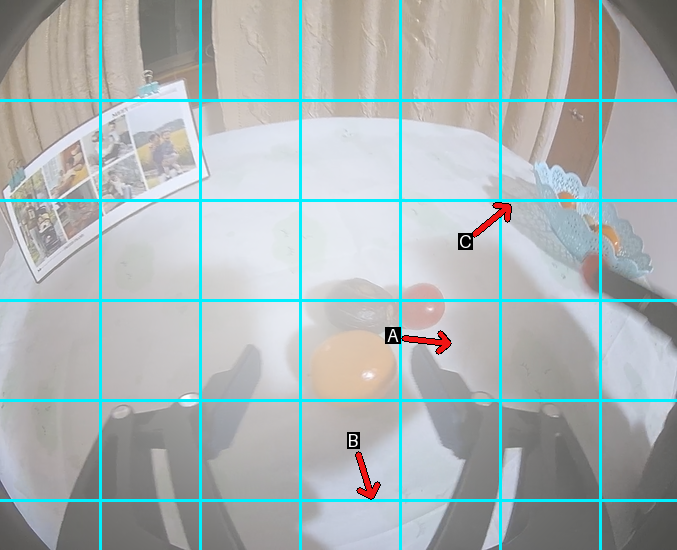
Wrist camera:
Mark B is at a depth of 8.9 cm.
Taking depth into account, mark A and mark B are 9.8 cm apart.
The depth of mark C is 25.7 cm.
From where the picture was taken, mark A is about 14.4 cm away.
